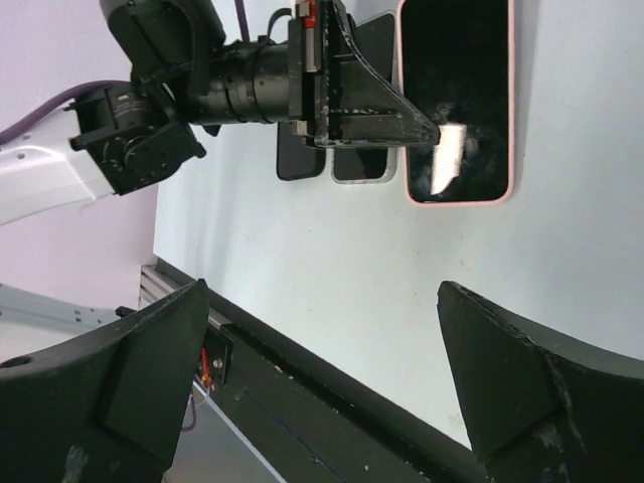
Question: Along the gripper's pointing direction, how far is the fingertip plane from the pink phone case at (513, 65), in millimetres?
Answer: 177

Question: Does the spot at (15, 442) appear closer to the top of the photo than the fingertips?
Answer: no

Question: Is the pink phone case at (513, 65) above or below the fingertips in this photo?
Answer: above

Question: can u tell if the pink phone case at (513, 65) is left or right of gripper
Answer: right

